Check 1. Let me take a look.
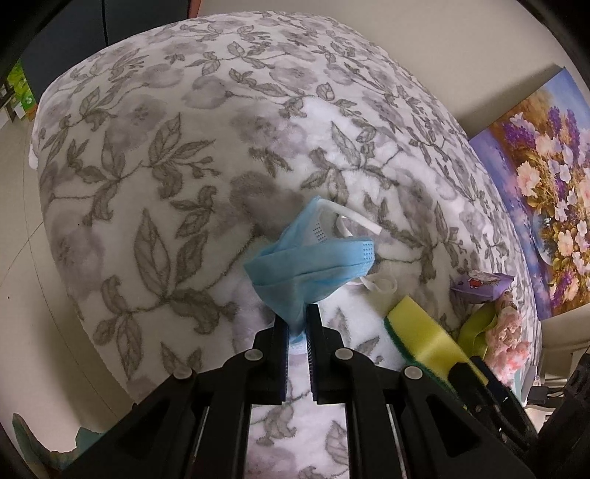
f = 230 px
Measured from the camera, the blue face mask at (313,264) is 10.6 centimetres away.
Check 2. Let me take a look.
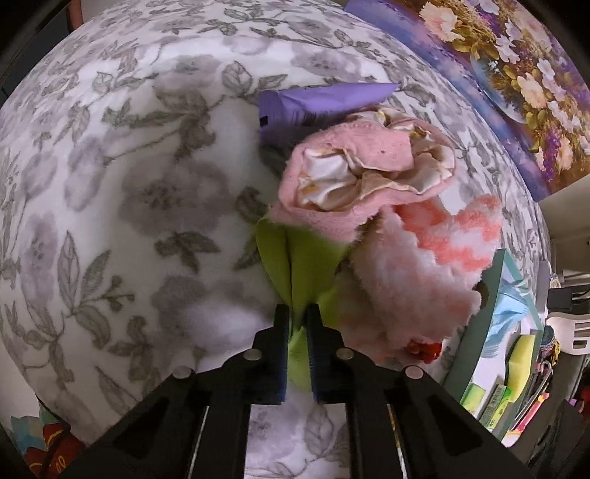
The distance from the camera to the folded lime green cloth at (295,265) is 11.6 centimetres.
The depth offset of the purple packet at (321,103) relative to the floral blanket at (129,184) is -2.2 centimetres.
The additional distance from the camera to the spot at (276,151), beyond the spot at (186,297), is 2.5 centimetres.
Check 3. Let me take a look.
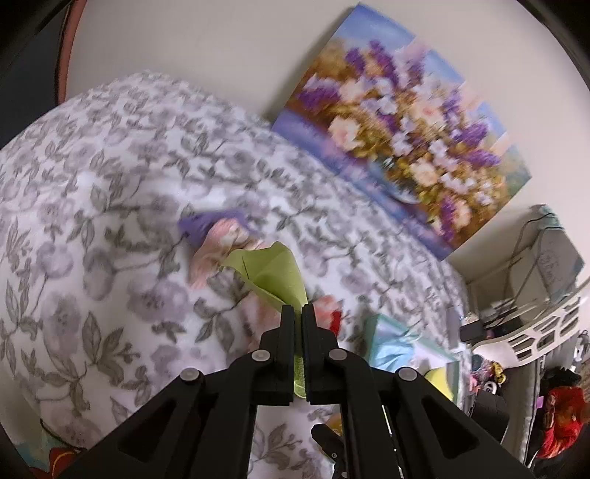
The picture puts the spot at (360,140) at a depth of 43.8 centimetres.
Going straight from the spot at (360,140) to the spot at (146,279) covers 47.3 centimetres.
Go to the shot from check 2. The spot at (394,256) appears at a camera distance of 9.2 centimetres.
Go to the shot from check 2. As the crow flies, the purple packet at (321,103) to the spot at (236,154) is 6.5 centimetres.
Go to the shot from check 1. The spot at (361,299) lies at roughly 16.9 centimetres from the camera.
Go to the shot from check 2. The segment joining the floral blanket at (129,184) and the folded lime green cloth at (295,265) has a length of 11.6 centimetres.
